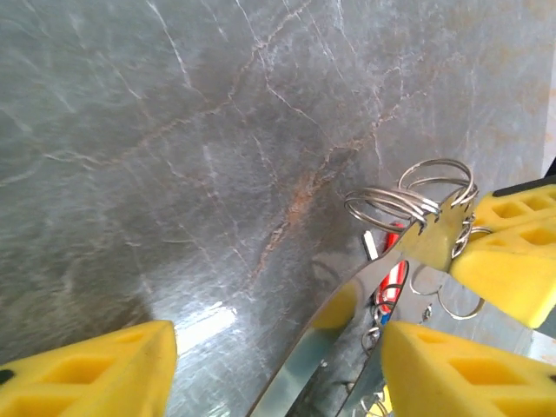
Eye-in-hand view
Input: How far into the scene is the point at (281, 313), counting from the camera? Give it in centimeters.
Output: approximately 13.3 centimeters
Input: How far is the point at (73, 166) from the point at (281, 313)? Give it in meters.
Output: approximately 0.090 meters
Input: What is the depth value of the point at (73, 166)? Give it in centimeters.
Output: approximately 7.7 centimeters
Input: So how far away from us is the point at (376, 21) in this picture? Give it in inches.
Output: approximately 6.1 inches
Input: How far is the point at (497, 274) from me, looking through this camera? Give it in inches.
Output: approximately 5.1 inches
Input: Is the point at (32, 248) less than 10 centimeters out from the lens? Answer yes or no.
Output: yes
